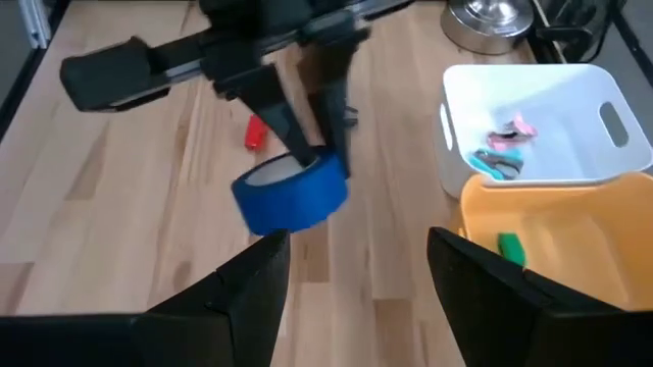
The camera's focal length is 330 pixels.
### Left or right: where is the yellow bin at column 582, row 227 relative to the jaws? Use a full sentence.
Relative to the gripper, the yellow bin at column 582, row 227 is on the right.

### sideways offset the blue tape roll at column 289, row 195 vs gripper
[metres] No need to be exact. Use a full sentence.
I need to move sideways to line up with the blue tape roll at column 289, row 195, and the move is 0.03m to the left.

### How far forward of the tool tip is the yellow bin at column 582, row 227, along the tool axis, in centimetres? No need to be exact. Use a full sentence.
The forward distance from the fingertips along the gripper's axis to the yellow bin at column 582, row 227 is 23cm.

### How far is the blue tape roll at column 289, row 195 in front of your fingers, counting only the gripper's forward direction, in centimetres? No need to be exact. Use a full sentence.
The remaining forward travel before the fingers are even with the blue tape roll at column 289, row 195 is 5cm.

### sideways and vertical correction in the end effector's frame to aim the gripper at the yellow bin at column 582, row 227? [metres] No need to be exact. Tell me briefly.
Move the gripper 0.27m to the right and 0.12m down.

